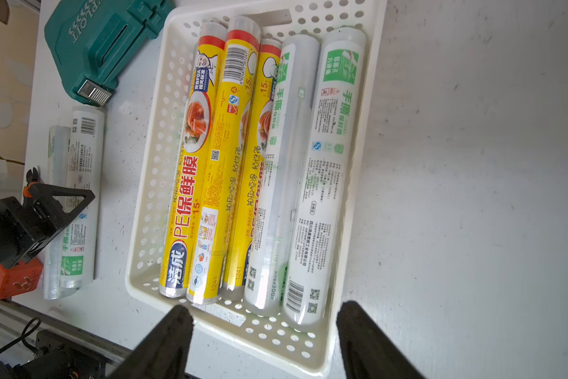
In order to align with the white perforated plastic basket seen at (300,353), should the arm translate left or right? Return JSON. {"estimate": "right"}
What forward distance along the gripper's pointing direction separates the fingertips from the white perforated plastic basket seen at (300,353) (millimetres)? No need to be exact. Return JSON. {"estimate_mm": 62}
up/down in my cam frame to face the white perforated plastic basket seen at (300,353)
Return JSON. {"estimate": "down"}
